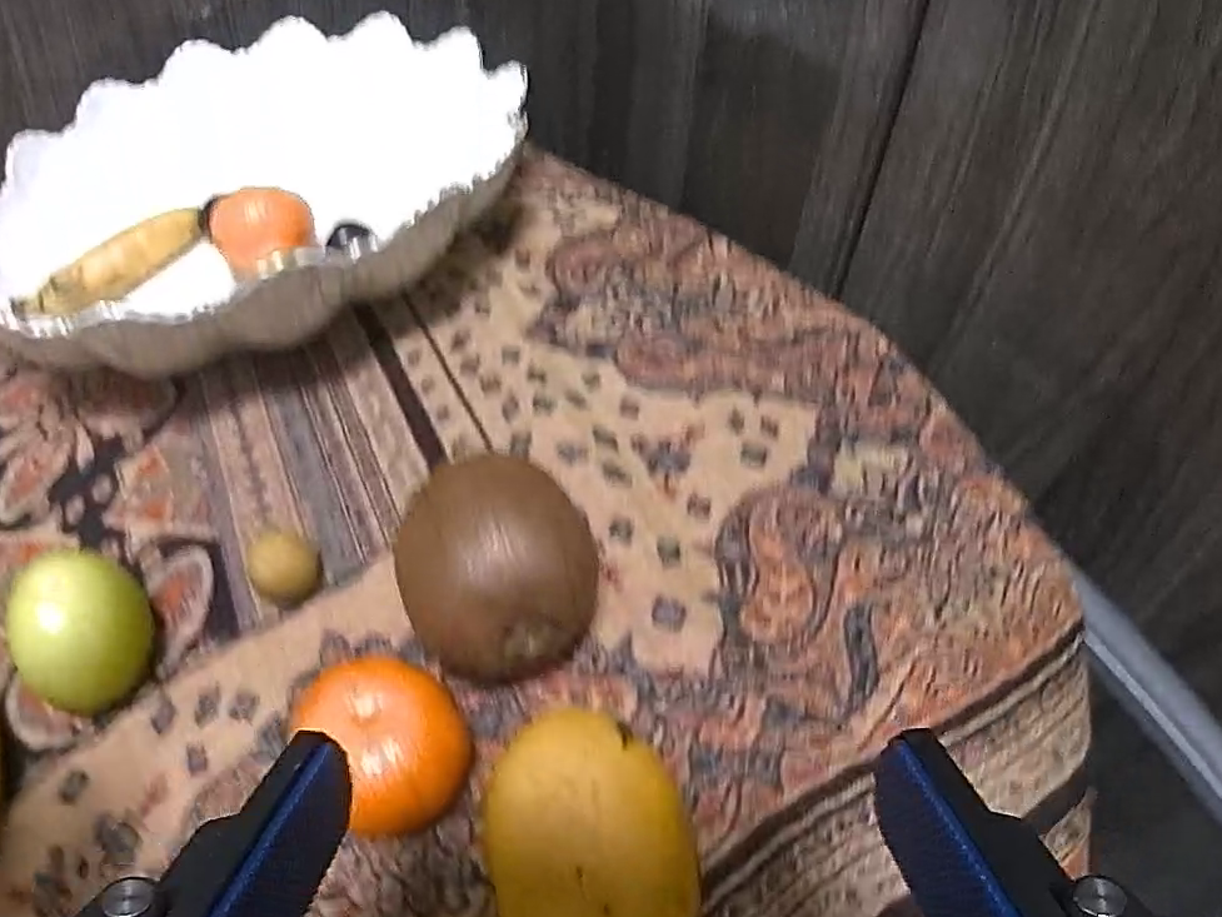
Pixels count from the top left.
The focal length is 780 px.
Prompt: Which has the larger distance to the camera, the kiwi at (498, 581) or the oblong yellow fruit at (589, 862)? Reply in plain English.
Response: the kiwi

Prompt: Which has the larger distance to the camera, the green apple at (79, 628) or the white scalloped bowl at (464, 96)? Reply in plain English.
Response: the white scalloped bowl

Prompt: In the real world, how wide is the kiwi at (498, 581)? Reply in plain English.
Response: I'd put it at 53 mm.

